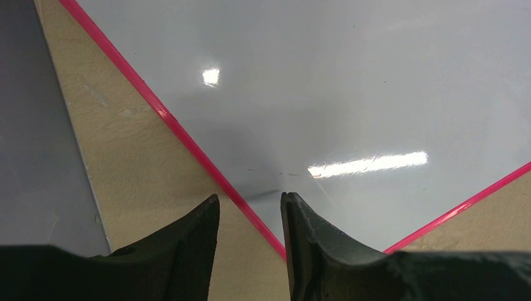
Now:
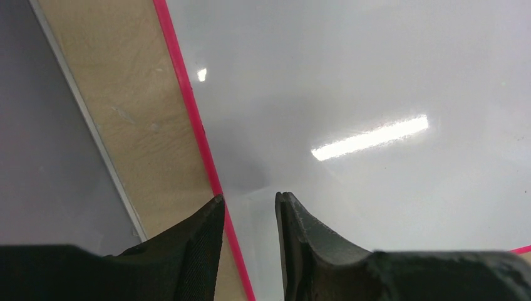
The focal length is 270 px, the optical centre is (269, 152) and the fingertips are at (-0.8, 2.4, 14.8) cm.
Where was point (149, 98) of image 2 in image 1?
[125, 83]
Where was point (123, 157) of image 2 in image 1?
[89, 138]
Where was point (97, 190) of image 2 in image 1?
[59, 170]
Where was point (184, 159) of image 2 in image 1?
[154, 151]
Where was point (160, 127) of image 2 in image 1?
[133, 114]
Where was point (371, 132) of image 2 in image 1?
[372, 158]
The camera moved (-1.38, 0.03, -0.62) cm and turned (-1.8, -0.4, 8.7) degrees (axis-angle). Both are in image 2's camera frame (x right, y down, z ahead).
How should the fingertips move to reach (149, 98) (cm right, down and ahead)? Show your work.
Same point in image 1: (125, 83)
Lens distortion: small
Corrected for the turn = (125, 83) rotated by (1.8, 0.4, -8.7) degrees = (117, 97)
Parallax in x = 117 - 149 = -32 px
Pixels from centre = 117 - 269 = -152 px
Depth = (focal length * move right - pixels from centre * move ahead) / parallax = (270 * (-1.38) - (-152) * (-0.62)) / (-32) = (-372.6 - 94.24) / (-32) = -466.84 / (-32) = 14.6 cm
Right of the camera = (x - centre x) * depth / focal length = (149 - 269) * 14.6 / 270 = -6.5 cm
Down from the camera = (y - centre y) * depth / focal length = (98 - 152) * 14.6 / 270 = -2.9 cm
From the fingertips = (right, down, depth) - fingertips = (-6.5, -2.9, 14.6) - (-0.8, 2.4, 14.8) = (-5.7, -5.3, -0.2) cm
If I closed now, would that point be between the fingertips? no
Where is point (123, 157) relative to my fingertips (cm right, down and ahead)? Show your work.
Same point in image 1: (89, 138)
Lens distortion: small
Corrected for the turn = (89, 138) rotated by (1.8, 0.4, -8.7) degrees = (91, 157)
Parallax in x = 91 - 123 = -32 px
Pixels from centre = 91 - 269 = -178 px
Depth = (focal length * move right - pixels from centre * move ahead) / parallax = (270 * (-1.38) - (-178) * (-0.62)) / (-32) = (-372.6 - 110.36) / (-32) = -482.96 / (-32) = 15.1 cm
Right of the camera: about -8.3 cm
Down from the camera: about 0.2 cm
From the fingertips = (right, down, depth) - fingertips = (-8.3, 0.2, 15.1) - (-0.8, 2.4, 14.8) = (-7.5, -2.2, 0.3) cm
If I closed now, would that point be between the fingertips? no
